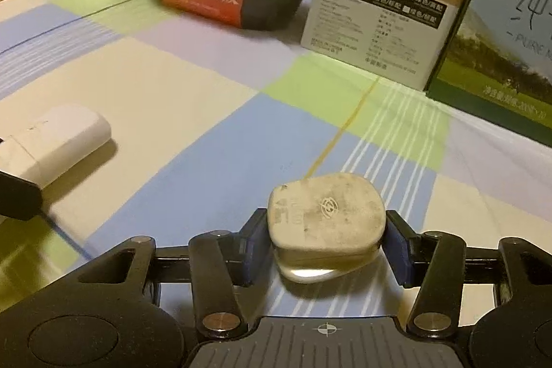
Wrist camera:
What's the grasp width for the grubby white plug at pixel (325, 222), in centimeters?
4 centimeters.
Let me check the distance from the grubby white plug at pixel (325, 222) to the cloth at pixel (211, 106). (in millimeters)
149 millimeters.
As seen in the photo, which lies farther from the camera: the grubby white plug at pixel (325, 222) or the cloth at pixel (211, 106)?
The cloth.
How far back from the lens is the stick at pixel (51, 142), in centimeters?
14 centimeters.
